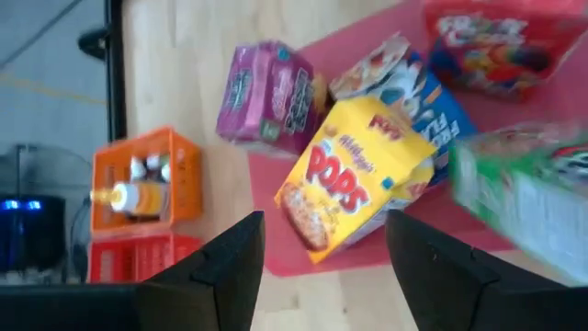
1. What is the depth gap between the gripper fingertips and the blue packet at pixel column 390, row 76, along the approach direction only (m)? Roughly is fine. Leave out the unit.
0.15
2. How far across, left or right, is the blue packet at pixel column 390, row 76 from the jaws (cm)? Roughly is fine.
right by 6
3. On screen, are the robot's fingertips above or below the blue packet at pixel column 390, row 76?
Below
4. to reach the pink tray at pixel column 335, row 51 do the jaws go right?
Yes
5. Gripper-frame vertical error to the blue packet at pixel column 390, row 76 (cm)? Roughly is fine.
up by 4
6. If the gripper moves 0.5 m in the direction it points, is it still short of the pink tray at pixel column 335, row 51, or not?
No
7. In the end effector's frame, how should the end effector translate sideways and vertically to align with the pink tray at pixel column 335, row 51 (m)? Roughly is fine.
right by 0.03 / up by 0.06
